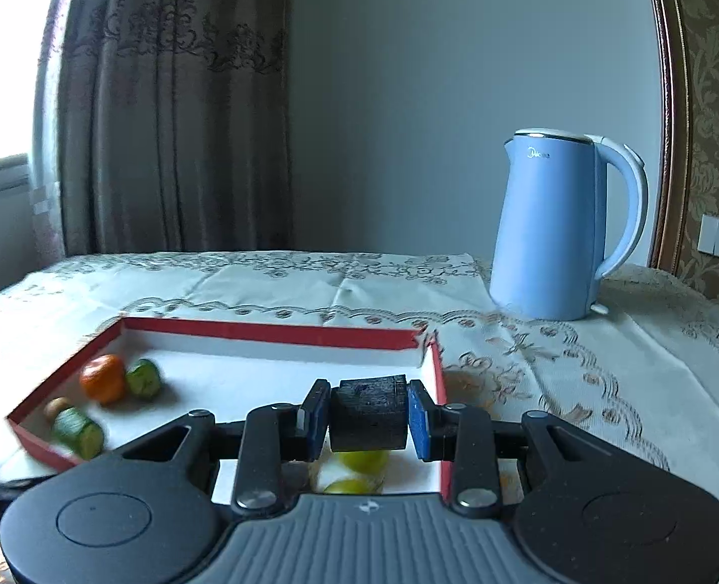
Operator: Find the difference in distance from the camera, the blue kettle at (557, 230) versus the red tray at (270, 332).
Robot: approximately 6.3 centimetres
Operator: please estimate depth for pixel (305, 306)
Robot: approximately 44.6 centimetres
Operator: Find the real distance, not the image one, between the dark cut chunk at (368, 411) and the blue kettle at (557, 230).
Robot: approximately 36.0 centimetres
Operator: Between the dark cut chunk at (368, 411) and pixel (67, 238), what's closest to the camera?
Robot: the dark cut chunk at (368, 411)
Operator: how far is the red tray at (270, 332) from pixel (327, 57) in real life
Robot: approximately 116.2 centimetres
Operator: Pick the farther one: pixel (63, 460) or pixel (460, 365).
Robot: pixel (460, 365)
